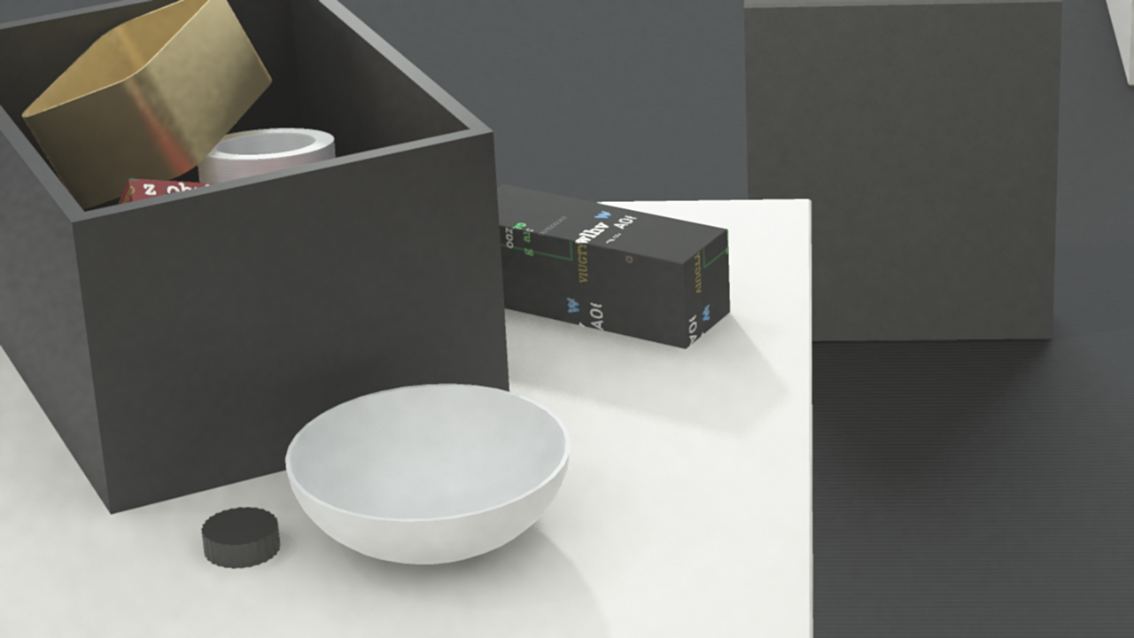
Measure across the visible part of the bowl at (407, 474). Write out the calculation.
Physical size ≈ 18.8 cm
Opposite edges: (289, 479), (567, 469)
Size in the image = √((567 - 289)² + (479 - 469)²) = 278 px
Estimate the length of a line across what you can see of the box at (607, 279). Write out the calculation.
Physical size ≈ 9.7 cm
Opposite edges: (598, 328), (622, 208)
Size in the image = √((622 - 598)² + (328 - 208)²) = 122 px
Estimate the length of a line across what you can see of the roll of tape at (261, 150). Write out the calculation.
Physical size ≈ 10.4 cm
Opposite edges: (198, 164), (331, 135)
Size in the image = √((331 - 198)² + (164 - 135)²) = 136 px
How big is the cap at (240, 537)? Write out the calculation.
Physical size ≈ 4.9 cm
Opposite edges: (203, 542), (278, 533)
Size in the image = √((278 - 203)² + (542 - 533)²) = 76 px
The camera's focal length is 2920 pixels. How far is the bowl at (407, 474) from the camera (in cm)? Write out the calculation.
Distance from the camera = focal length · physical size / size in the image = 2920 · 18.8 / 278 = 197.5 cm
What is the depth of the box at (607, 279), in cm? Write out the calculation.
Distance from the camera = focal length · physical size / size in the image = 2920 · 9.7 / 122 = 232.2 cm
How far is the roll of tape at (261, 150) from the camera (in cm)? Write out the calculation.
Distance from the camera = focal length · physical size / size in the image = 2920 · 10.4 / 136 = 223.3 cm
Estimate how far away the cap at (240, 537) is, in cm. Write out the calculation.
Distance from the camera = focal length · physical size / size in the image = 2920 · 4.9 / 76 = 188.3 cm
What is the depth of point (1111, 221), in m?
4.30
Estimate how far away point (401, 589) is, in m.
1.90
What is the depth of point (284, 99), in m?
2.37
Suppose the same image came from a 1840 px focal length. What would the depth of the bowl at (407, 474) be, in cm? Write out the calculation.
Distance from the camera = focal length · physical size / size in the image = 1840 · 18.8 / 278 = 124.4 cm
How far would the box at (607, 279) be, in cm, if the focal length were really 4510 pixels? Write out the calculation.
Distance from the camera = focal length · physical size / size in the image = 4510 · 9.7 / 122 = 358.6 cm
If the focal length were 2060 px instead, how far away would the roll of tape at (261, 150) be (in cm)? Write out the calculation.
Distance from the camera = focal length · physical size / size in the image = 2060 · 10.4 / 136 = 157.5 cm
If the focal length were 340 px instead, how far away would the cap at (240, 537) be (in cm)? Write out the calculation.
Distance from the camera = focal length · physical size / size in the image = 340 · 4.9 / 76 = 21.9 cm
